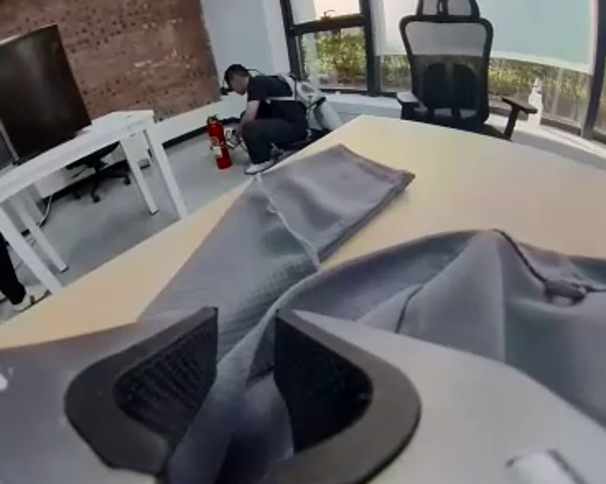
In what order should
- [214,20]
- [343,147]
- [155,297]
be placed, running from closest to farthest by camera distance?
[155,297] < [343,147] < [214,20]

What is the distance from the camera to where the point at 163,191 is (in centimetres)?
175.0

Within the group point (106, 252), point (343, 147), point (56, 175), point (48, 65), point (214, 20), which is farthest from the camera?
point (214, 20)

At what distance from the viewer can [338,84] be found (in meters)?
2.111

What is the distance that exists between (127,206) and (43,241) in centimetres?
74.2

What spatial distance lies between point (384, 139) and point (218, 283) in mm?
323

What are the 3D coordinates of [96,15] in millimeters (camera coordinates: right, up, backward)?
(-1954, 2161, -1229)

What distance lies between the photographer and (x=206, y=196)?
1.645 meters

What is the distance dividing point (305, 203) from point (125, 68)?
9.646 feet

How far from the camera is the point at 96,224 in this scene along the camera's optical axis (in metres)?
1.458

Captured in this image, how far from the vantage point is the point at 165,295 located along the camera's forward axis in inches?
6.64

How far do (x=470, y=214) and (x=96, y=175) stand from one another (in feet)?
8.953

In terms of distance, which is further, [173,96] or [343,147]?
[173,96]

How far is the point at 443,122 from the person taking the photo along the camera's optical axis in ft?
4.033

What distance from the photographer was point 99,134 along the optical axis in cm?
70.6

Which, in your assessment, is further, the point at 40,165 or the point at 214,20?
the point at 214,20

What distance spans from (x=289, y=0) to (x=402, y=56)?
1237mm

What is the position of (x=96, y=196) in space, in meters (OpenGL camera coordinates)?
(-1.803, 0.330, -1.684)

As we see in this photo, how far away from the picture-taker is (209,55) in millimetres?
2348

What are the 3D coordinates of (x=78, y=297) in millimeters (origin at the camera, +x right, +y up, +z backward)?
(-200, -62, -173)

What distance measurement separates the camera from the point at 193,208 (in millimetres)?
1550

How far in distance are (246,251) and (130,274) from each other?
0.112 metres

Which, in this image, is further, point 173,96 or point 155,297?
point 173,96
